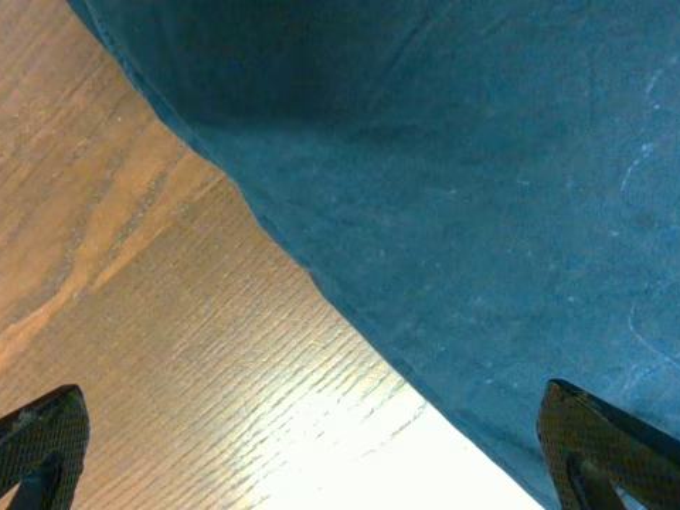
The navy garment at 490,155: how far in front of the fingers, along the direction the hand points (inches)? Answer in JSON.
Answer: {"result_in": 5.9}
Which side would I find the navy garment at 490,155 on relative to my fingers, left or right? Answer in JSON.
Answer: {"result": "right"}
